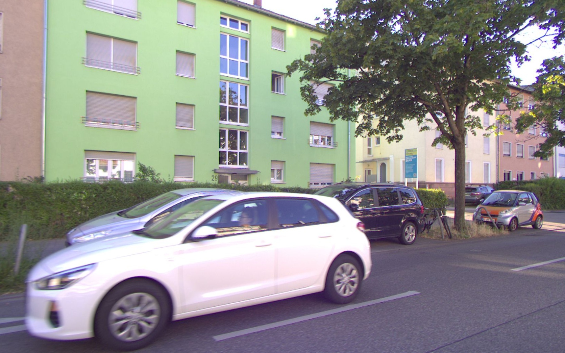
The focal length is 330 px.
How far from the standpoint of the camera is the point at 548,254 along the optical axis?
8.09 m

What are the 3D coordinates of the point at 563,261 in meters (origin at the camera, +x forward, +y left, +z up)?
(7.16, -5.83, -1.71)

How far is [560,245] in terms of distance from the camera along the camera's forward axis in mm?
9442

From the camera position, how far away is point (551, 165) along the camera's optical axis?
4412 cm

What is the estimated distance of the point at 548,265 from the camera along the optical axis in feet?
22.5

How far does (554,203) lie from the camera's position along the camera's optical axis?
26.3 meters

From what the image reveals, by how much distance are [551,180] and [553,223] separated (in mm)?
13047

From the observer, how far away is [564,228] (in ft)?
45.8

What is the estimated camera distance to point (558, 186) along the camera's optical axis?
26348 millimetres

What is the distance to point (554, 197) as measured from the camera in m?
26.0

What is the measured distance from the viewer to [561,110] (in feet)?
65.6

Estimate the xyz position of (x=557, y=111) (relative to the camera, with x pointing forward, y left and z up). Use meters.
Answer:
(20.09, -15.92, 3.62)

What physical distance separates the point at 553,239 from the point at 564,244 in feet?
3.71

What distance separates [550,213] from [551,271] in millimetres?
18114

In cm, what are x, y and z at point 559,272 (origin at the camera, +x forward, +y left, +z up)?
(624, -501, -167)
